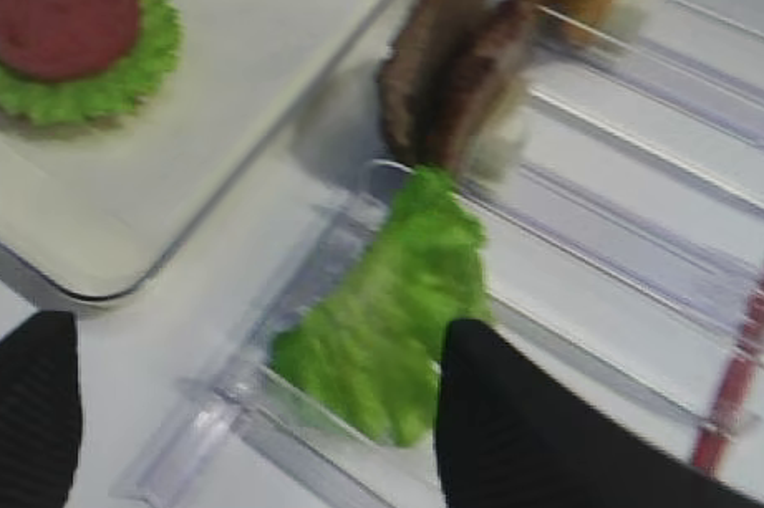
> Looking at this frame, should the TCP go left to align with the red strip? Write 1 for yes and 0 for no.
0
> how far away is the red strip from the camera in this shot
36.3 centimeters
